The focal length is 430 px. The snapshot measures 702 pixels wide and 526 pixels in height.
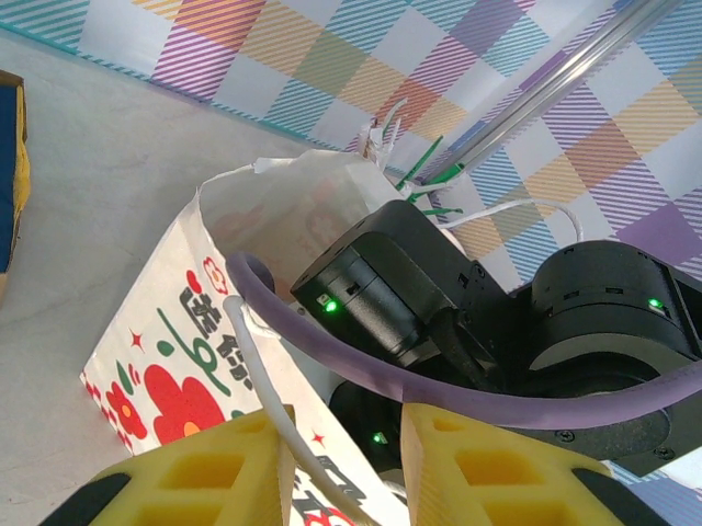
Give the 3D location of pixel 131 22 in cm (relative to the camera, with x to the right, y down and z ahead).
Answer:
(-26.0, -29.5, 51.9)

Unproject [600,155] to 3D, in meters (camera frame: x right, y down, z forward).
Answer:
(0.436, -0.187, 0.728)

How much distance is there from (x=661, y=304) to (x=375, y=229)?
109 millimetres

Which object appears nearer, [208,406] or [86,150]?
[208,406]

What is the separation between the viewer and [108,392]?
318 mm

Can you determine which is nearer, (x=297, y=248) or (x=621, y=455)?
(x=621, y=455)

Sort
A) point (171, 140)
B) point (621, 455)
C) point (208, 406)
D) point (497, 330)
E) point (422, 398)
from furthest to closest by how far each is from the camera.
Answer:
1. point (171, 140)
2. point (208, 406)
3. point (497, 330)
4. point (621, 455)
5. point (422, 398)

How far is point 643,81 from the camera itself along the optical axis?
69.0 cm

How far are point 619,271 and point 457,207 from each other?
31.05 inches

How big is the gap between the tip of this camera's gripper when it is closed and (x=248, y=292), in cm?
5.3

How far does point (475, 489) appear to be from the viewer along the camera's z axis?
0.06m

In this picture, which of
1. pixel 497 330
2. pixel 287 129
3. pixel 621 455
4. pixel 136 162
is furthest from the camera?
pixel 287 129

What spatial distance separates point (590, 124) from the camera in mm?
745

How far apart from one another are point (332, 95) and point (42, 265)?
1.612 ft

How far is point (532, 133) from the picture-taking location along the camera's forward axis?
82.3cm

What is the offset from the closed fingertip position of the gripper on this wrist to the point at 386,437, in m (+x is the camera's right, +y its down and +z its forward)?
(0.020, 0.053, 0.126)

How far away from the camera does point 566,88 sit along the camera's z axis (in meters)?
0.77

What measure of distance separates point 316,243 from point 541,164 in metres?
0.70

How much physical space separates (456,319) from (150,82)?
23.11 inches

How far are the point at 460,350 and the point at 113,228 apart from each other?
1.259 ft

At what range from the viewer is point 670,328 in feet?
0.47

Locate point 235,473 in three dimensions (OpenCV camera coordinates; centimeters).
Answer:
(-1.8, 3.4, 7.0)

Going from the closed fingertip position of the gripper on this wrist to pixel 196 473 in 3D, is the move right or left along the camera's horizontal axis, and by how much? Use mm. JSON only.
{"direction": "left", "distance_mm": 25}

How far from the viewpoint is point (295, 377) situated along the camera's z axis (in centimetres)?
16.4

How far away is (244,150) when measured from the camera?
615 mm

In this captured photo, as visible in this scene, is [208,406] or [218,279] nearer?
[218,279]

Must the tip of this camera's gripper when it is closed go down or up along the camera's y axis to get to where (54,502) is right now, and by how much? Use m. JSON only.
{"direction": "down", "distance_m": 0.127}
